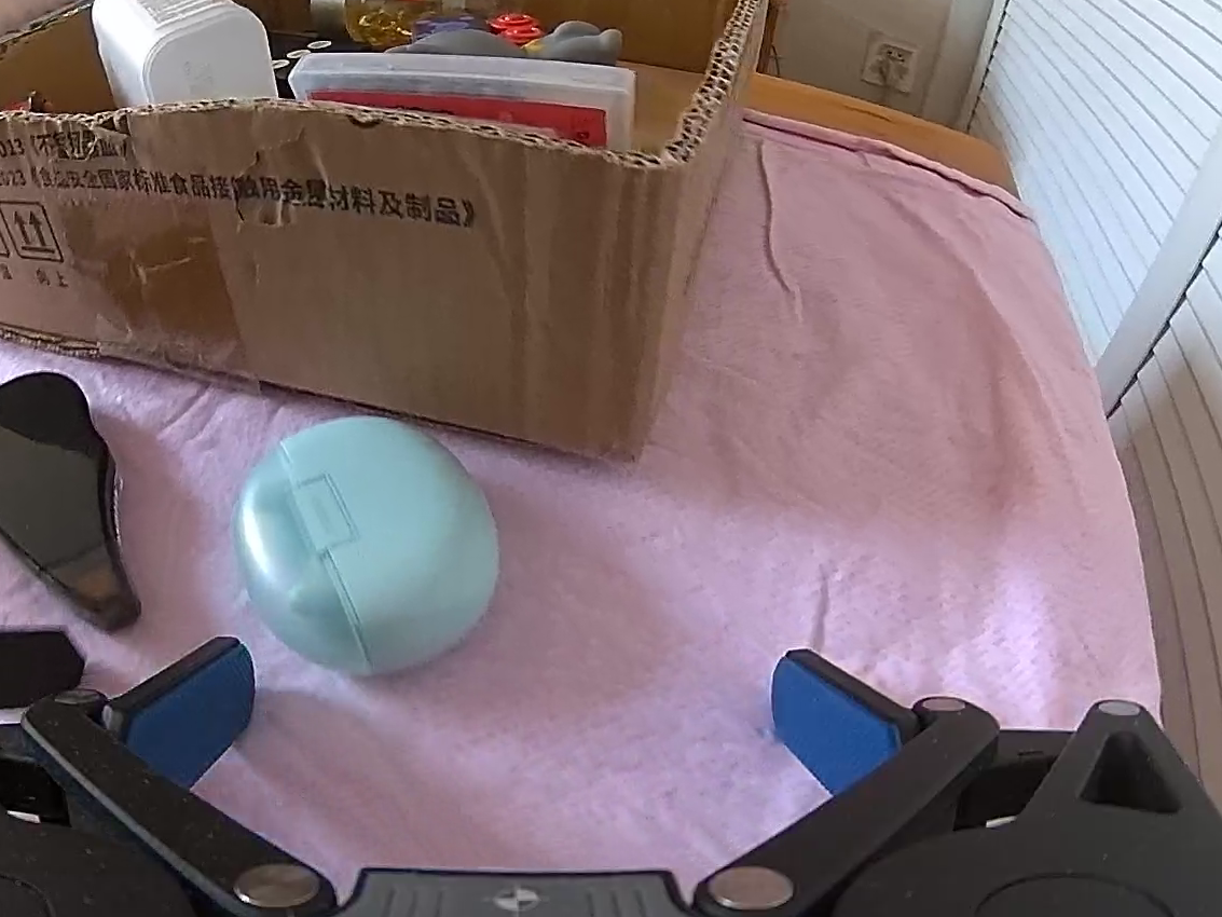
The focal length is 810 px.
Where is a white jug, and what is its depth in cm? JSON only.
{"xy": [180, 40], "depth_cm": 19.1}
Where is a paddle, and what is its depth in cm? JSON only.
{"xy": [47, 493], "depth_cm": 16.2}
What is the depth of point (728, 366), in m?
0.211
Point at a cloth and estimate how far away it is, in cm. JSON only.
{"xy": [867, 481], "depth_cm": 18.4}
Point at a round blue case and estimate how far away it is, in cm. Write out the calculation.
Location: (365, 542)
Opposite edges: (245, 586), (488, 505)
Size in pixels = sqrt((488 - 245)^2 + (586 - 505)^2) = 256 px
Actual size ≈ 5.0 cm
Depth = focal length * actual size / size in pixels = 810 * 5.0 / 256 = 15.8 cm
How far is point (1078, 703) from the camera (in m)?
0.139
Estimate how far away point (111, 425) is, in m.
0.191
